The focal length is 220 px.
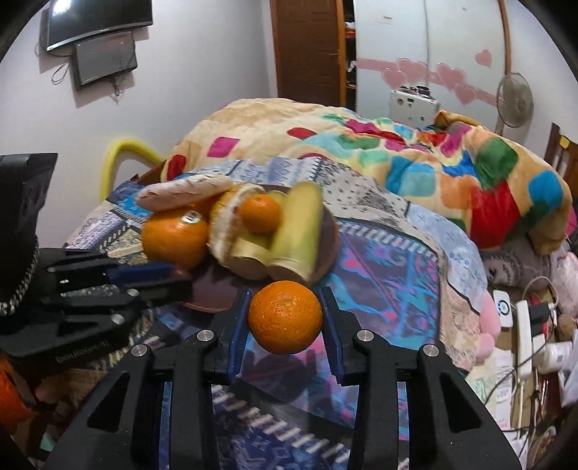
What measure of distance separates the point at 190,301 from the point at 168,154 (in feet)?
5.131

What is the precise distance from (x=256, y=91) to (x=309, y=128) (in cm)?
204.2

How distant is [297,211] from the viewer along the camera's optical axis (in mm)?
186

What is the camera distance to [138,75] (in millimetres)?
882

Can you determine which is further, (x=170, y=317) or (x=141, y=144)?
(x=141, y=144)

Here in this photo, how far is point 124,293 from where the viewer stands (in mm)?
107

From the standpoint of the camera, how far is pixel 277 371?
136 millimetres

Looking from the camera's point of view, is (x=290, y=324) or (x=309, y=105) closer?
(x=290, y=324)

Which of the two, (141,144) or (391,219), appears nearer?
(391,219)

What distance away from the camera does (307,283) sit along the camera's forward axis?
5.80 inches

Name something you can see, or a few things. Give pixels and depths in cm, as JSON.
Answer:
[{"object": "patterned cloth", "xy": [390, 275], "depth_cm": 18.8}, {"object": "orange", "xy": [285, 317], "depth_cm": 9.3}]

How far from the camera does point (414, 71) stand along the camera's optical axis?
117.8 cm

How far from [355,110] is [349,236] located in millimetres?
1935

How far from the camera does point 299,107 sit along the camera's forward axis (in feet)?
2.691

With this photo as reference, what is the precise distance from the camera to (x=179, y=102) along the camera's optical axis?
4.216 feet

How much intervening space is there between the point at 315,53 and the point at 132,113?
6.661ft

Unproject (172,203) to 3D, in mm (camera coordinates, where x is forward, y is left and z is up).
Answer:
(168, 91, 30)

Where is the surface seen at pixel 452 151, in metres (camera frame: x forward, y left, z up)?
(0.532, -0.556, 0.290)
